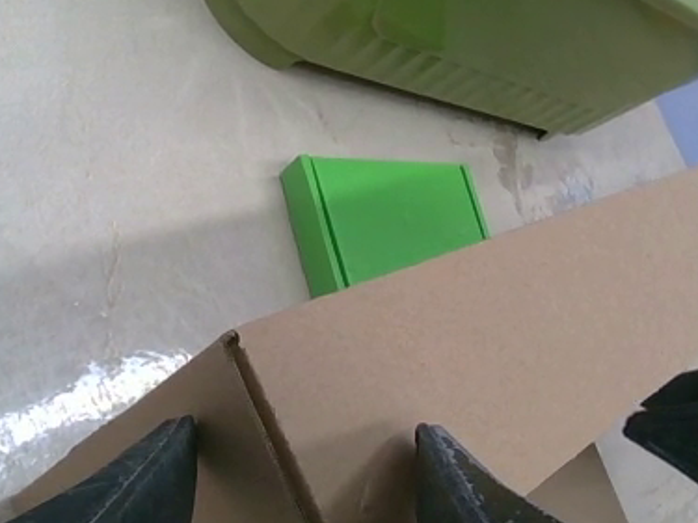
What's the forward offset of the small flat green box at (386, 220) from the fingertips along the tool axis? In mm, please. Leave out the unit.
222
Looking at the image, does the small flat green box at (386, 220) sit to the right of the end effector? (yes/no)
Yes.
